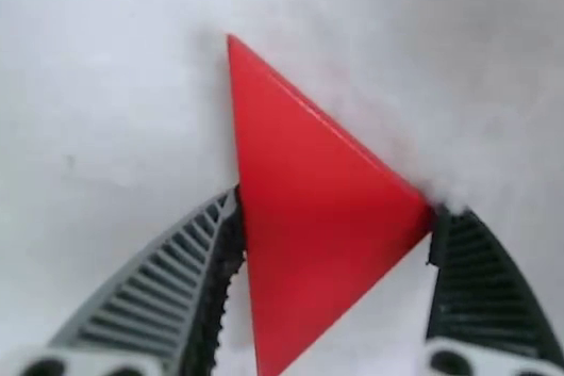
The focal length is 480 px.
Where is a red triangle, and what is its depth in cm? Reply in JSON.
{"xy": [332, 218], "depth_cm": 11.6}
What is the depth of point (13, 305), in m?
0.140
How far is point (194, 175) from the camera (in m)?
0.122
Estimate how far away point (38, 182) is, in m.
0.125
